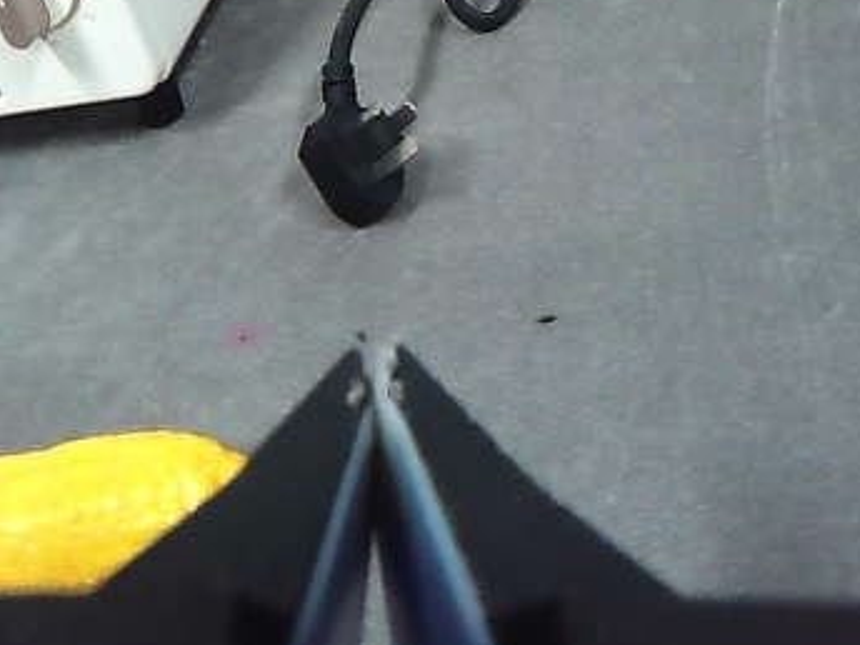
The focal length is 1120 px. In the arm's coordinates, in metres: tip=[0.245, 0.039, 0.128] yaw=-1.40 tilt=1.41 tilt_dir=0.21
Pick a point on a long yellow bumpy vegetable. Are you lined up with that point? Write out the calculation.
Long yellow bumpy vegetable: pixel (53, 518)
Going straight down, the gripper lands: below the picture
Offset right in the picture ~ -0.090 m
Offset up in the picture ~ 0.070 m
Picture right, in the arm's axes = (cos(yaw), sin(yaw)) = (cos(-1.40), sin(-1.40)) = (0.170, -0.985)
Picture up, in the arm's axes = (-sin(yaw), cos(yaw)) = (0.985, 0.170)
Move = offset right * picture right + offset up * picture up = -0.090 * (0.170, -0.985) + 0.070 * (0.985, 0.170) = (0.054, 0.101) m
New position = tip + move = (0.245, 0.039) + (0.054, 0.101) = (0.299, 0.140) m
Distance to move = sqrt(0.054**2 + 0.101**2) = 0.115 m
Lined up (within 0.02 m)? 0.115 >= 0.02, so no
